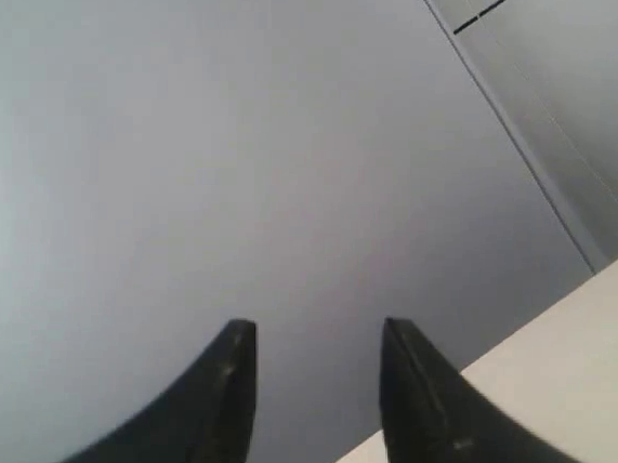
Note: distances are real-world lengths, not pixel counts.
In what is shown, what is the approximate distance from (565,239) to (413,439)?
3.313 ft

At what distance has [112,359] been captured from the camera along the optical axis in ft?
3.007

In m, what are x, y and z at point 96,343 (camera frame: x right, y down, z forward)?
(-0.354, 0.186, 0.912)

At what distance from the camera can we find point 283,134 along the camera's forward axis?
926mm

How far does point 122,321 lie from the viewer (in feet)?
2.994

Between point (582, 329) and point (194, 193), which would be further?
point (194, 193)

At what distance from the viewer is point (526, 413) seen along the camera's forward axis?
21.47 inches

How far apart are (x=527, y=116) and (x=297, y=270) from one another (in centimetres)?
50.8

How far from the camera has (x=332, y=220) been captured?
936mm

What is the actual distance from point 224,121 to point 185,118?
6.6cm

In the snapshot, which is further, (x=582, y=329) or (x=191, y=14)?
(x=191, y=14)

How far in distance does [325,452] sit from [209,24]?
775 mm

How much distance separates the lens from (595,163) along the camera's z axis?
37.22 inches

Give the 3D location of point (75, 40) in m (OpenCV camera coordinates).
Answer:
(-0.392, -0.321, 0.902)

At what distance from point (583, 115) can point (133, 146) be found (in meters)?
0.775

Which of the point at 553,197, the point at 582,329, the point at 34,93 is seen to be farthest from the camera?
the point at 553,197

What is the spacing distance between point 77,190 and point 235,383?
0.892 meters

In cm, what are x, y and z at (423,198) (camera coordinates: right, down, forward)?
(20.6, -5.9, 95.2)

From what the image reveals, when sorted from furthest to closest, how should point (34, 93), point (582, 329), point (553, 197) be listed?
point (553, 197), point (34, 93), point (582, 329)

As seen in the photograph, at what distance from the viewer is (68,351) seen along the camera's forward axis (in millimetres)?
908

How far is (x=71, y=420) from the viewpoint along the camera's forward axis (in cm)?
91.8

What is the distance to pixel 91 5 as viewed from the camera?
906 mm

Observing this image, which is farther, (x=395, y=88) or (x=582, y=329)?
(x=395, y=88)
